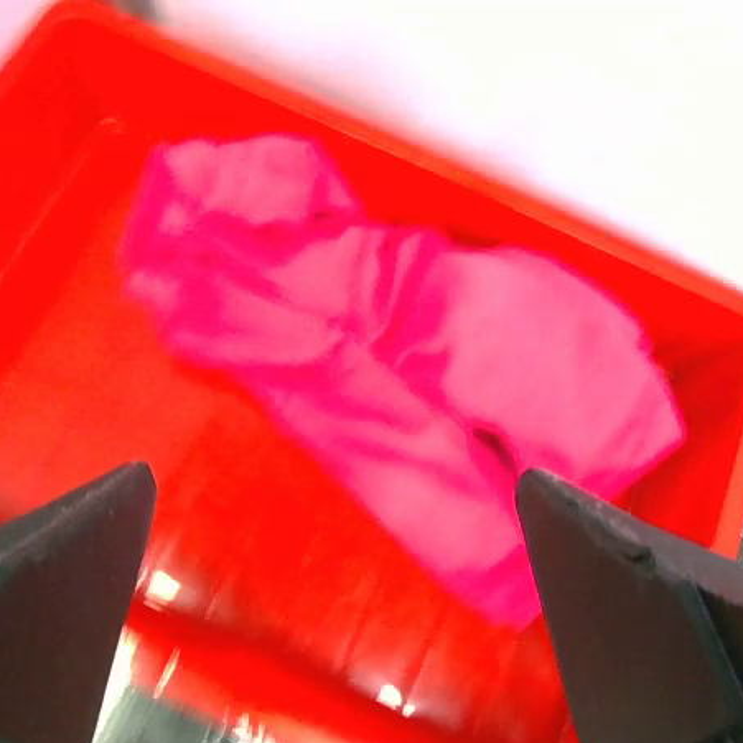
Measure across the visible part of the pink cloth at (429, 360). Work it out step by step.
Actual size: about 29.1 cm
Opposite edges: (172, 145), (579, 485)
Size in the image = sqrt((579 - 172)^2 + (485 - 145)^2) = 530 px
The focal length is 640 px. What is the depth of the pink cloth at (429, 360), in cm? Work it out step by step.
Distance from the camera = focal length * actual size / size in the image = 640 * 29.1 / 530 = 35.1 cm
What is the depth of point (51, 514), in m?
0.107
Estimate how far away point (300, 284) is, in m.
0.356
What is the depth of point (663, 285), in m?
0.334
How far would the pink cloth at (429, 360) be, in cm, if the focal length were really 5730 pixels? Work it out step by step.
Distance from the camera = focal length * actual size / size in the image = 5730 * 29.1 / 530 = 314.6 cm
